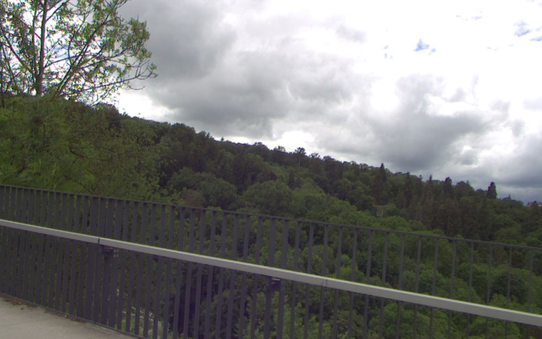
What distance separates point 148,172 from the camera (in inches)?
472

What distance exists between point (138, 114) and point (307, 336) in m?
28.6

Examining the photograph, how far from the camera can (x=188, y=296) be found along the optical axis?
4.65 m

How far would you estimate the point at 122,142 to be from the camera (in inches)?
467

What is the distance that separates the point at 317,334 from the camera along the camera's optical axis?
34.5 metres

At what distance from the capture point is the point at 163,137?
12540 mm

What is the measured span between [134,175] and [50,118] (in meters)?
3.87

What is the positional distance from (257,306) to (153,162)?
8147 mm

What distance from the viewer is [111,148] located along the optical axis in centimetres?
1181

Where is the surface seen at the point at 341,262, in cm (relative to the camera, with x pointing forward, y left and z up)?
(400, -54, -70)

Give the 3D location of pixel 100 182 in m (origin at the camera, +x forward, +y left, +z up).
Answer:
(11.94, 4.05, -0.30)

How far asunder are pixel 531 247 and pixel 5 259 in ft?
18.4

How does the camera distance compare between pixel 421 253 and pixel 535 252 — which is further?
pixel 421 253

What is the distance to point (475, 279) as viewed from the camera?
142 inches

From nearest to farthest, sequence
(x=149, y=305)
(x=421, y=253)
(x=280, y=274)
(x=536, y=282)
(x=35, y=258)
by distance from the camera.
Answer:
(x=536, y=282) → (x=421, y=253) → (x=280, y=274) → (x=35, y=258) → (x=149, y=305)

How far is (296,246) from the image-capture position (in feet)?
13.8

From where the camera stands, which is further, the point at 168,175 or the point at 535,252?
the point at 168,175

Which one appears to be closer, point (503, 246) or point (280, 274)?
point (503, 246)

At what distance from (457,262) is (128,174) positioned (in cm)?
971

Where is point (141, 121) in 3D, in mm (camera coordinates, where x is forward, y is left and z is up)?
(11713, 2978, 1040)

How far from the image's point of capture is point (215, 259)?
469 centimetres

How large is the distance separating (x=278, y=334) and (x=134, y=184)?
2456cm

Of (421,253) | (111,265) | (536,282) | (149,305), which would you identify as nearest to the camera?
(536,282)
